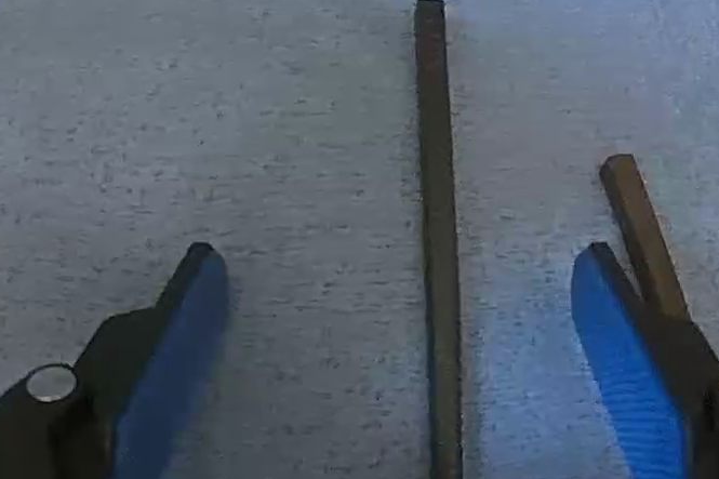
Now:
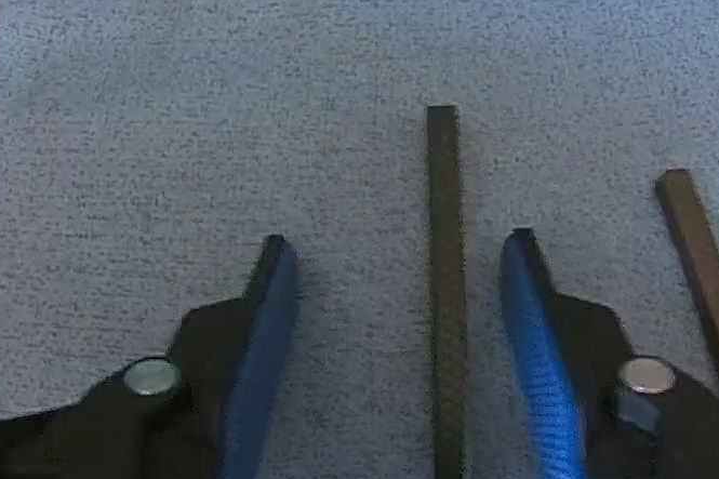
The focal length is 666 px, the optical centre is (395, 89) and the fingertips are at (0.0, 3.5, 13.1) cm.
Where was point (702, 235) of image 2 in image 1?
[646, 217]
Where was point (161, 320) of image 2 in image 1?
[120, 271]
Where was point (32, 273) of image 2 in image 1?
out of view
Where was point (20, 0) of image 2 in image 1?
out of view
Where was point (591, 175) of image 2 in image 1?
[540, 154]
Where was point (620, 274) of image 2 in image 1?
[566, 247]
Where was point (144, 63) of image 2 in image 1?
[111, 13]
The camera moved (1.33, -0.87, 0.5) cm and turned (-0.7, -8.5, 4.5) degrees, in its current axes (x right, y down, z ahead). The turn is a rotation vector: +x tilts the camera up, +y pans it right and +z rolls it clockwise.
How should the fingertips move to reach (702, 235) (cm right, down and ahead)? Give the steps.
Match in image 1: (646, 217)
Lens distortion: too large to triangulate
Depth by eye ≈ 12.4 cm
Right of the camera ≈ 6.3 cm
Down from the camera ≈ 3.0 cm
Offset = (right, down, depth) − fingertips = (6.3, 3.0, 12.4) − (0.0, 3.5, 13.1) = (6.3, -0.5, -0.7) cm
Between the fingers? no
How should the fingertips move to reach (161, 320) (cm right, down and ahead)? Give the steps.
Match in image 1: (120, 271)
Lens distortion: large, but it mostly cancels out here
Without the rotation = (120, 271) rotated by (0.7, 8.5, -4.5) degrees = (244, 270)
Disparity in x = 244 − 161 = 83 px
Pixels from centre = 244 − 395 = -151 px
Depth = (focal length × move right − pixels from centre × move ahead) / disparity = (666 × 1.33 − (-151) × 0.5) / 83 = (885.78 − (-75.5)) / 83 = 961.28 / 83 = 11.6 cm
Right of the camera ≈ -4.5 cm
Down from the camera ≈ 4.4 cm
Offset = (right, down, depth) − fingertips = (-4.5, 4.4, 11.6) − (0.0, 3.5, 13.1) = (-4.5, 0.9, -1.5) cm
Between the fingers? maybe
